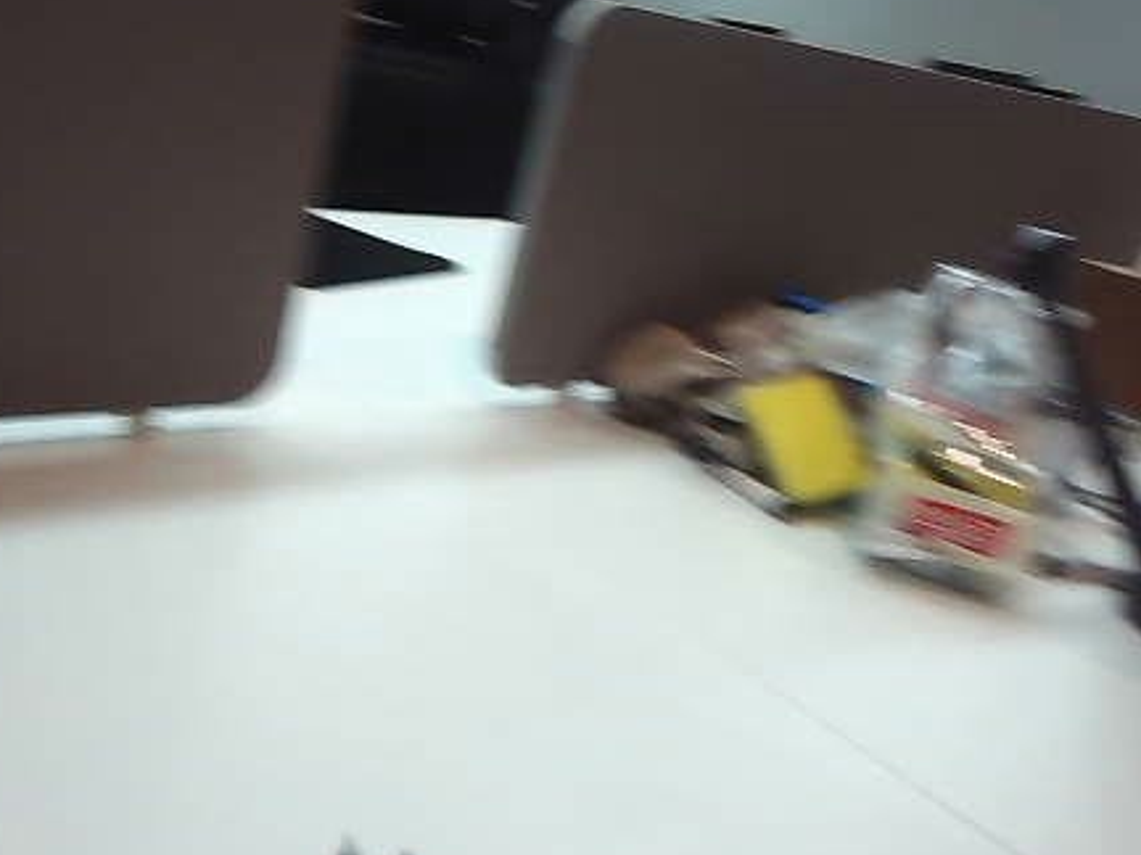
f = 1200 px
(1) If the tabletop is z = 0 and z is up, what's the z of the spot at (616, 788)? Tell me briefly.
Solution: The spot at (616, 788) is 0.0 centimetres above the tabletop.
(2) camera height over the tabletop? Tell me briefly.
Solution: The camera is 32.8 centimetres above the tabletop.
